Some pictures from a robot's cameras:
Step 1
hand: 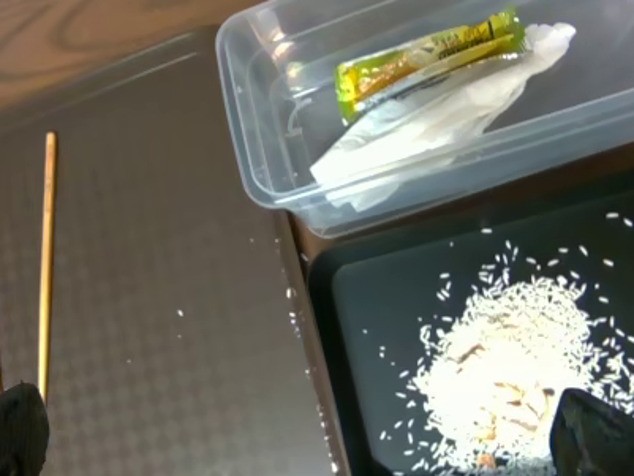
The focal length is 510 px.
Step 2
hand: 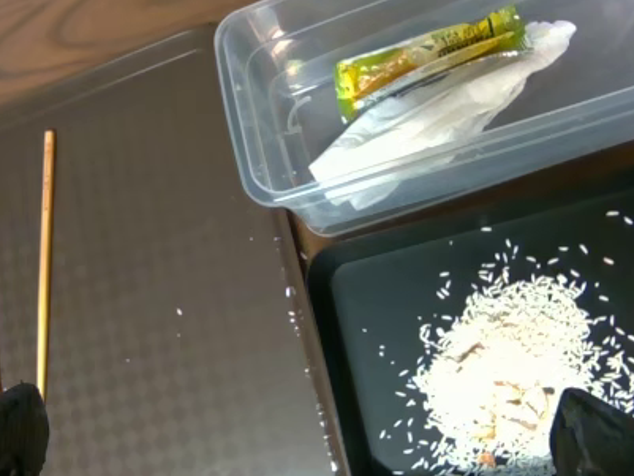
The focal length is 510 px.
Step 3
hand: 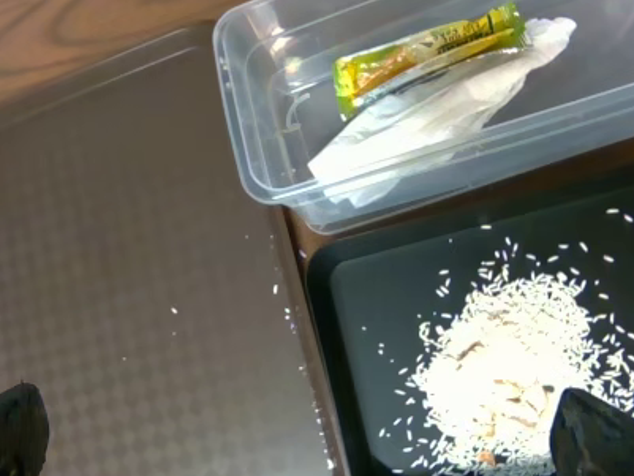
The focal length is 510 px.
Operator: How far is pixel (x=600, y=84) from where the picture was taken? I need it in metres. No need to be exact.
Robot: 0.36
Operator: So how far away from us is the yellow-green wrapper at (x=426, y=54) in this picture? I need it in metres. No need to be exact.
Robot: 0.37
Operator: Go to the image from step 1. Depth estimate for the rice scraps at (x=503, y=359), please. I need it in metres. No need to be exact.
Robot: 0.35
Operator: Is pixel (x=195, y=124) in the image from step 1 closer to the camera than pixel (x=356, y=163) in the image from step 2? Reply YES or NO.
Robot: NO
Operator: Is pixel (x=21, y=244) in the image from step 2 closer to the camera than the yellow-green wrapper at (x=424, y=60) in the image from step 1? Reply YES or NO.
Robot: NO
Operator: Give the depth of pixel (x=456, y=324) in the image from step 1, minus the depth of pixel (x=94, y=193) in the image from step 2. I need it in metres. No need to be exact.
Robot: -0.07
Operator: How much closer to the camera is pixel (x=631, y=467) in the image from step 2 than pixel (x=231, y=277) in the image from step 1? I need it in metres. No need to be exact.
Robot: 0.32
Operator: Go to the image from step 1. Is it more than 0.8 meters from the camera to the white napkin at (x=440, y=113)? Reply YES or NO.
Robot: NO
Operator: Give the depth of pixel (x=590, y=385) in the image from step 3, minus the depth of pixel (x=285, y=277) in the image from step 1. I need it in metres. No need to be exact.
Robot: -0.05
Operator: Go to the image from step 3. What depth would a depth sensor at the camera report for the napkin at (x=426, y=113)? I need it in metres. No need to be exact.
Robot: 0.36
